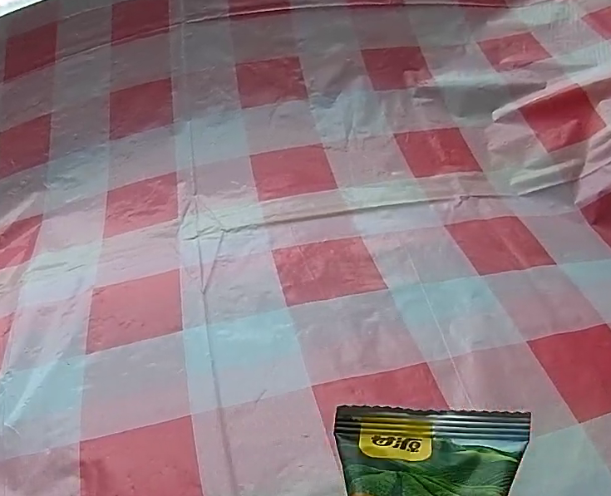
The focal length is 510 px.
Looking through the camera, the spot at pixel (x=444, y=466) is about 11.3 centimeters away.
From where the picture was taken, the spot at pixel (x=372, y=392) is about 22.1 centimeters away.
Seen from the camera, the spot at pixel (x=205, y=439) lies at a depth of 20.6 centimeters.
